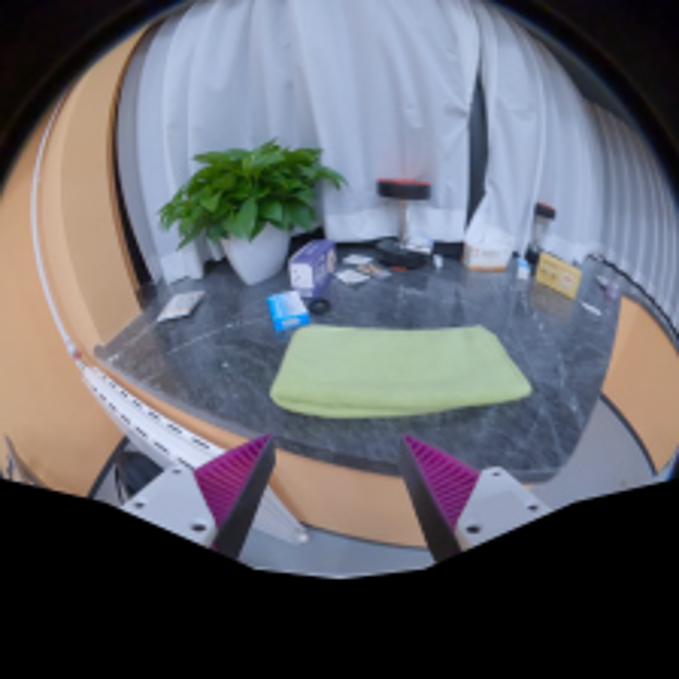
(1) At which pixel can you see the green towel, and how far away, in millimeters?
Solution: (x=398, y=371), 391 mm
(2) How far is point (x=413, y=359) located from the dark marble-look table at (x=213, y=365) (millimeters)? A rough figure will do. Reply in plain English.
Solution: My estimate is 362 mm.
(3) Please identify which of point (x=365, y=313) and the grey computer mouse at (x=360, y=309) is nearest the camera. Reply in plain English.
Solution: The camera can't see the grey computer mouse from here.
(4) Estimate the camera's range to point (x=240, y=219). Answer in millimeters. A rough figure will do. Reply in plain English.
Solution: That's 498 mm.
